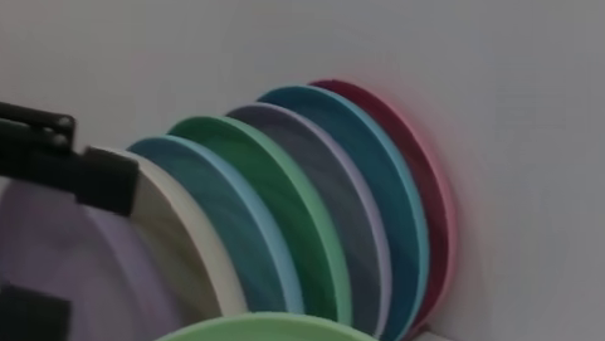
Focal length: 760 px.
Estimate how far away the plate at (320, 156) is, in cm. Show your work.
Actual size ≈ 14.1 cm
Edge pixels: (270, 104), (388, 302)
Size in the image = √((388 − 270)² + (302 − 104)²) = 230 px
Distance from the camera = focal length × actual size / size in the image = 760 × 14.1 / 230 = 46.6 cm
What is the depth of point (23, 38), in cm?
75.1
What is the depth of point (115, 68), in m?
0.672
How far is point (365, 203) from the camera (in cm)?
44.3
